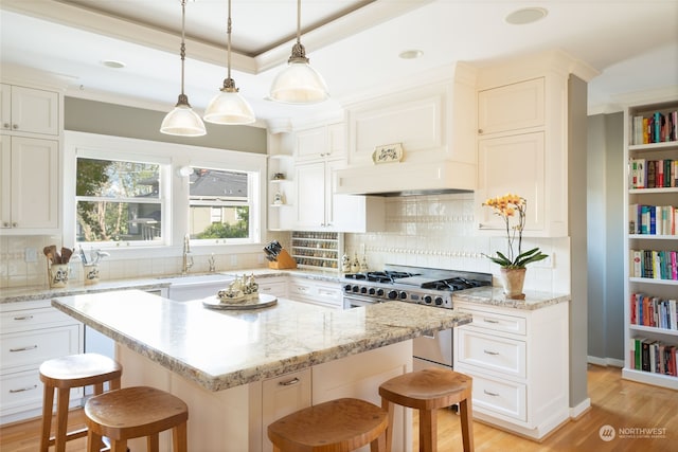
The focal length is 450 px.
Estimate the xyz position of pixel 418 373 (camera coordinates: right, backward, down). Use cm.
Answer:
(36, -204, 67)

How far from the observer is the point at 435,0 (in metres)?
2.37

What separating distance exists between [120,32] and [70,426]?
2.68 metres

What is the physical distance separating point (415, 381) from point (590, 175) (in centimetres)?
369

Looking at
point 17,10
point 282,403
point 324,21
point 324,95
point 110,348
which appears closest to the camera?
point 282,403

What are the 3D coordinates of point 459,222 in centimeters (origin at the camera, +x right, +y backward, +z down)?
(106, -398, -3)

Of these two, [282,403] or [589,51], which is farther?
[589,51]

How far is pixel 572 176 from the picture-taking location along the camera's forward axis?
10.7 feet

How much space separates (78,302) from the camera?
2436 millimetres

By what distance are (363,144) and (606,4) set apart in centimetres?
205

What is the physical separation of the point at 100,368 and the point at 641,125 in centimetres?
467

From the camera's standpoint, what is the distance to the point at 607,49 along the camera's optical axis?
9.88 ft

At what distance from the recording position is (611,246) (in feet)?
14.7

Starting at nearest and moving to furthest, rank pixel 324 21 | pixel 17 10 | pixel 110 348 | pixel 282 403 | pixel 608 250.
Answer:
pixel 282 403 < pixel 17 10 < pixel 324 21 < pixel 110 348 < pixel 608 250

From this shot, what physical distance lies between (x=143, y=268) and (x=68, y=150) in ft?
4.03

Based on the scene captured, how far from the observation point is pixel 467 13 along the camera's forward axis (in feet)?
8.19

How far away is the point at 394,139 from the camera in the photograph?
12.3 feet

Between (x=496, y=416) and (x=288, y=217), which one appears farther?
(x=288, y=217)

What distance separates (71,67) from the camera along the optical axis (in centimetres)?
338

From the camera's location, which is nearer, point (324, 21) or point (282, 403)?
point (282, 403)

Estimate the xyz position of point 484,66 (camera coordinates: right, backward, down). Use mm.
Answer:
(1079, -3334, -1184)

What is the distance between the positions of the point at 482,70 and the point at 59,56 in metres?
3.06

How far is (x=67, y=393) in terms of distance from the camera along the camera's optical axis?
214 cm
